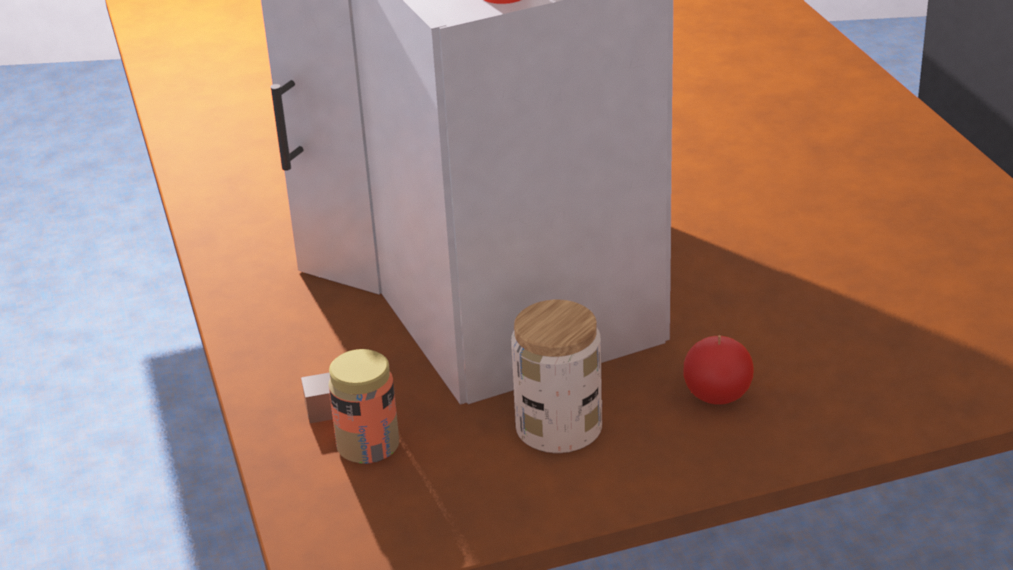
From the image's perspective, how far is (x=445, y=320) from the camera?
68.87 inches

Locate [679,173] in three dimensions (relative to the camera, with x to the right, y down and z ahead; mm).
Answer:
(226, -145, 2168)

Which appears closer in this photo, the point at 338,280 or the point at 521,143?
the point at 521,143

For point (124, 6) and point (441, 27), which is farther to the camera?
point (124, 6)

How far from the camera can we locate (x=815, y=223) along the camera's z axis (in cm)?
205.2

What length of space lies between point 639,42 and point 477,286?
0.298m

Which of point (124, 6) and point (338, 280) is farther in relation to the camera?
point (124, 6)

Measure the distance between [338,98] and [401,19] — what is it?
23.9cm

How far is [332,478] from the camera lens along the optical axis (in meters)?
1.689

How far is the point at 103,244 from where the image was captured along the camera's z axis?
3645 mm

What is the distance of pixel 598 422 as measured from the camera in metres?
1.709

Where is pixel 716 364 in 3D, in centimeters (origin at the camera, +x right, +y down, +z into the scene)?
(21.8, 8.3, 171.9)

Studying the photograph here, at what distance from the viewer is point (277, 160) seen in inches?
88.43

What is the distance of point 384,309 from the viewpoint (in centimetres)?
193.7

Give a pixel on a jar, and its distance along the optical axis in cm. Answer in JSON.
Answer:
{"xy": [557, 376], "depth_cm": 164.3}

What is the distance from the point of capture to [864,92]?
7.657 feet

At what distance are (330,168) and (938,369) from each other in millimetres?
712

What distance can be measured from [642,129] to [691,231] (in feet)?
1.242
